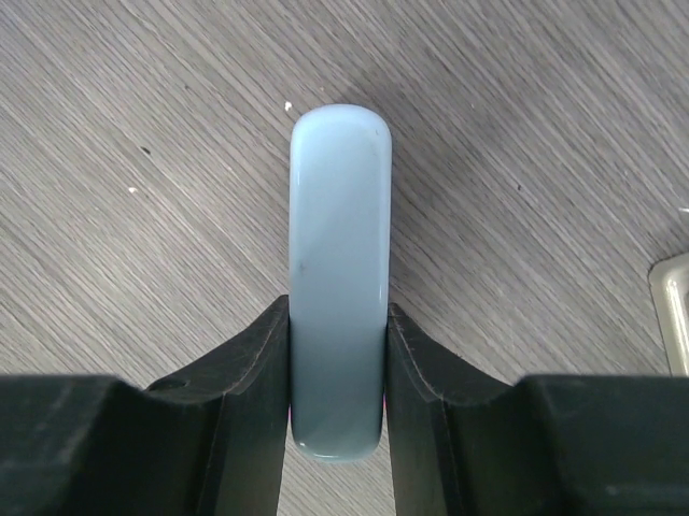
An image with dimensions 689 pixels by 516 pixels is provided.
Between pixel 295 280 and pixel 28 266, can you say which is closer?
pixel 295 280

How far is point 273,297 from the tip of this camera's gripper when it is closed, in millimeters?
37

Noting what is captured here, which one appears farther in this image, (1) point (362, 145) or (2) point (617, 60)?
(2) point (617, 60)

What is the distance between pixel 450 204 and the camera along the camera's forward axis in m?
0.158

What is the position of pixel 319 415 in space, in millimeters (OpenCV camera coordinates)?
(-8, 45, 119)

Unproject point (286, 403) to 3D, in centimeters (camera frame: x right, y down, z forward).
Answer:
(-1.7, 4.1, 11.8)

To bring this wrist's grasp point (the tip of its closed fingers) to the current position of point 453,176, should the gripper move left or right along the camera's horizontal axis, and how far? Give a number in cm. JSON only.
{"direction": "right", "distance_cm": 4.3}

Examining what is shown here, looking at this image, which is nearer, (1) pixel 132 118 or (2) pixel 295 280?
(2) pixel 295 280

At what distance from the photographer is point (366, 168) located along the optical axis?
0.109 metres

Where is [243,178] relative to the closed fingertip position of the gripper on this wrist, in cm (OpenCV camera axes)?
(-3.7, -4.9, 1.5)

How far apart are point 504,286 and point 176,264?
0.133 m

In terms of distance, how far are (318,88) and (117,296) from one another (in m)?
0.122

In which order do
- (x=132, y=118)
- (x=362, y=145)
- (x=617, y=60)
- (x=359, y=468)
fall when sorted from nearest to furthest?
(x=362, y=145) < (x=617, y=60) < (x=132, y=118) < (x=359, y=468)

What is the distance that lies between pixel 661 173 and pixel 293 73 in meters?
0.136

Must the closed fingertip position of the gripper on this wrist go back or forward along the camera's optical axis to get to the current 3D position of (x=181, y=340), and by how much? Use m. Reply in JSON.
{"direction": "forward", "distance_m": 0.034}

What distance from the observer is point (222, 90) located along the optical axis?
15.8 cm

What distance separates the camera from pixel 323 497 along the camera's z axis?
19.3 cm

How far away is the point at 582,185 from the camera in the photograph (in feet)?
0.496

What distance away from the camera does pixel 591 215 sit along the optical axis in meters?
0.153

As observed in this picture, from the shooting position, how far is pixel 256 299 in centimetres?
17.5

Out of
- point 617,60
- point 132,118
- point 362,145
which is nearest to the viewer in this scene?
point 362,145

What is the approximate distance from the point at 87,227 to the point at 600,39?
20.8 cm

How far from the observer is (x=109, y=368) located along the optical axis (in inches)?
7.52

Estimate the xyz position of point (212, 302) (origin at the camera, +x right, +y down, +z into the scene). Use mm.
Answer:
(-56, 19, 178)

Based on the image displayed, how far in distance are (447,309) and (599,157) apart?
0.077 metres

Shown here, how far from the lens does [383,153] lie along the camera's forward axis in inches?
4.36

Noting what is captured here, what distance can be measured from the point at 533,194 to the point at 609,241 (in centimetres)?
3.3
